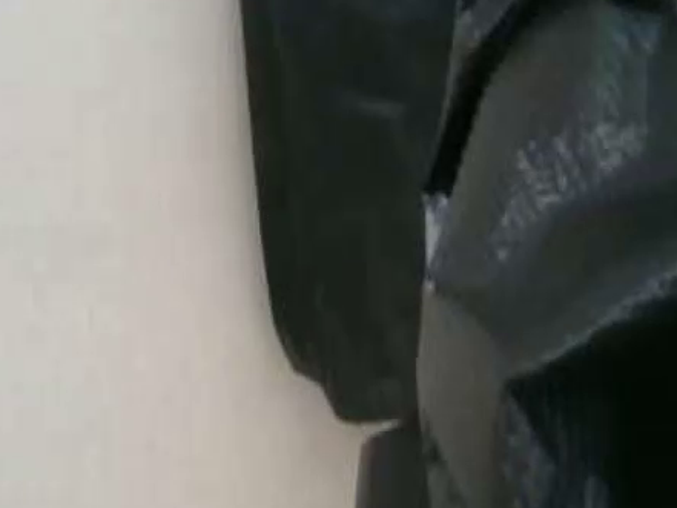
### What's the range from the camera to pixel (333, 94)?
31.1 cm.

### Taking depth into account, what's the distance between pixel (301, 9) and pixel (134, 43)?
7.0 cm.

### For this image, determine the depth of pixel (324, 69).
30.9 cm.

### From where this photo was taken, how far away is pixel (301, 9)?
30.5 cm.

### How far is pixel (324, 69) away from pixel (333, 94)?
0.8 cm.

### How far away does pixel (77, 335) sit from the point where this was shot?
34.6 cm.

